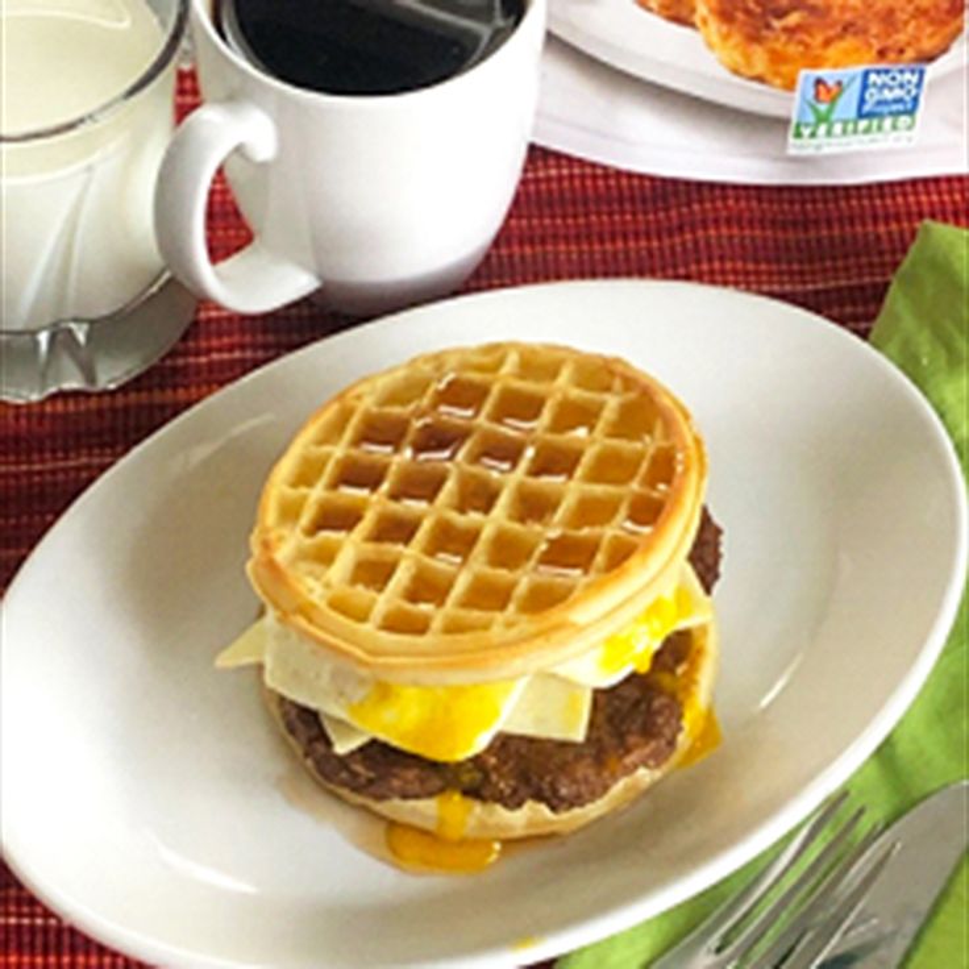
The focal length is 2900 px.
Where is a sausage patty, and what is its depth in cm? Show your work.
Position in the image: (532, 762)
Edge pixels: (327, 782), (674, 695)
Apparent size = sqrt((674 - 327)**2 + (782 - 695)**2) = 358 px
Actual size ~ 7.8 cm
Depth = focal length * actual size / apparent size = 2900 * 7.8 / 358 = 63.2 cm
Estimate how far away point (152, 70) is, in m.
0.716
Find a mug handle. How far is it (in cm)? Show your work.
Position in the image: (190, 202)
Edge pixels: (198, 109), (242, 312)
Apparent size = sqrt((242 - 198)**2 + (312 - 109)**2) = 208 px
Actual size ~ 5.1 cm
Depth = focal length * actual size / apparent size = 2900 * 5.1 / 208 = 71.1 cm
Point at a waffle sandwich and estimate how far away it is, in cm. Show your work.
Position in the image: (487, 593)
Edge pixels: (420, 861), (550, 348)
Apparent size = sqrt((550 - 420)**2 + (861 - 348)**2) = 529 px
Actual size ~ 11.8 cm
Depth = focal length * actual size / apparent size = 2900 * 11.8 / 529 = 64.7 cm
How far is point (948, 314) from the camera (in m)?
0.741
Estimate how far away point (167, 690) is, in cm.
67.6
